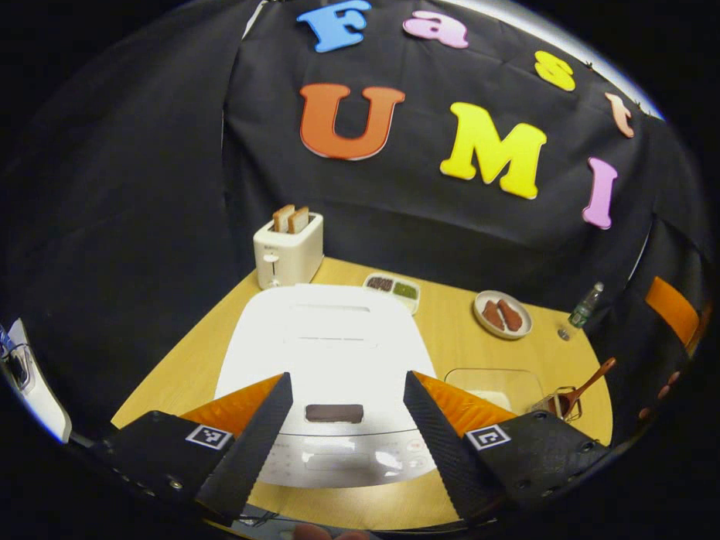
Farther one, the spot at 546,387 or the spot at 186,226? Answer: The spot at 186,226
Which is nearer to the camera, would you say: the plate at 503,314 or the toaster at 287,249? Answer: The toaster
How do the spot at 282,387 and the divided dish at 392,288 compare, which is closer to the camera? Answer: The spot at 282,387
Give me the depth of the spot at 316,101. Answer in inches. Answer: 22.1 in
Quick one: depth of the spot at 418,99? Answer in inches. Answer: 20.9 in
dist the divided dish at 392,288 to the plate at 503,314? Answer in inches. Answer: 12.3 in
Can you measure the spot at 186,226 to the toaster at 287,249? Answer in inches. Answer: 16.2 in
